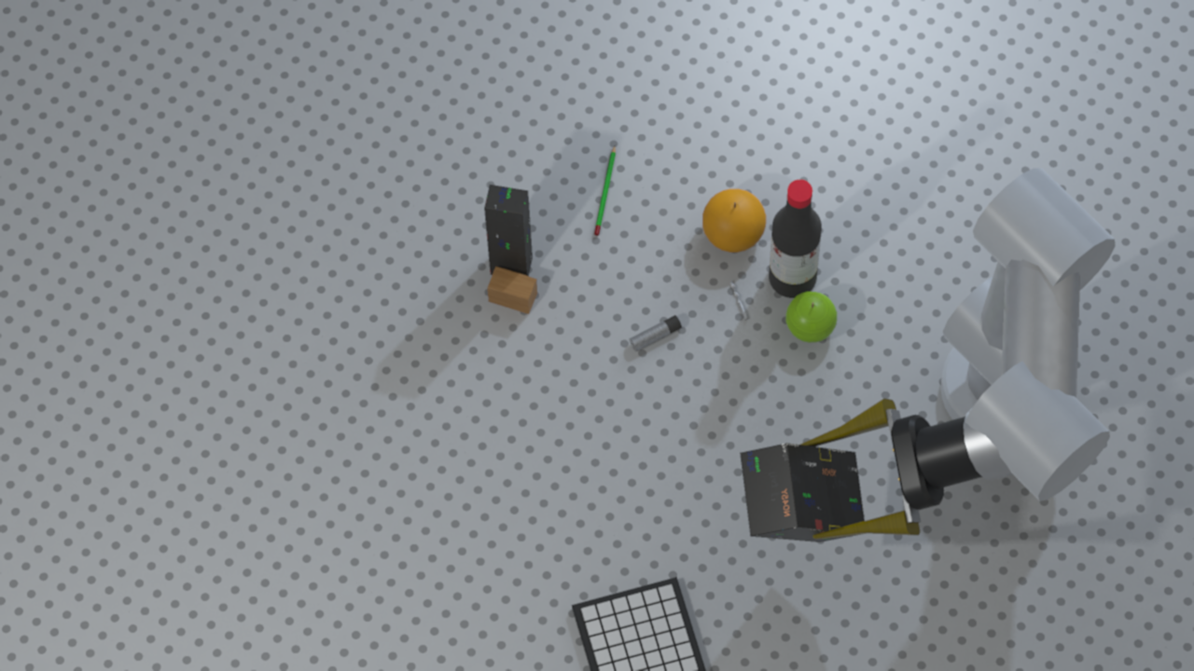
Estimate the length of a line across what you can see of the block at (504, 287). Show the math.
Physical span ~ 6.0 cm
Endpoints: (488, 282), (535, 297)
Span in the image = sqrt((535 - 488)**2 + (297 - 282)**2) = 49 px
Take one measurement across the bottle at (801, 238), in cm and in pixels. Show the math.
Physical span ~ 5.8 cm
Endpoints: (772, 236), (820, 240)
Span in the image = sqrt((820 - 772)**2 + (240 - 236)**2) = 48 px
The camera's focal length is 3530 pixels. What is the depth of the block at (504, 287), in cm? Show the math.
Depth = focal length * physical span / span in the image = 3530 * 6.0 / 49 = 432.2 cm
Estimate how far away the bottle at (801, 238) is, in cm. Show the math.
Depth = focal length * physical span / span in the image = 3530 * 5.8 / 48 = 426.5 cm
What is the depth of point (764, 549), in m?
4.22
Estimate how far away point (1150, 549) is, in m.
4.21
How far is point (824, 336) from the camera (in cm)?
430.6
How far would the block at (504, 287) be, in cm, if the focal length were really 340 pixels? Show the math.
Depth = focal length * physical span / span in the image = 340 * 6.0 / 49 = 41.6 cm
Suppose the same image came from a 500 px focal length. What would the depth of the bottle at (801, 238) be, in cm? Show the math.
Depth = focal length * physical span / span in the image = 500 * 5.8 / 48 = 60.4 cm
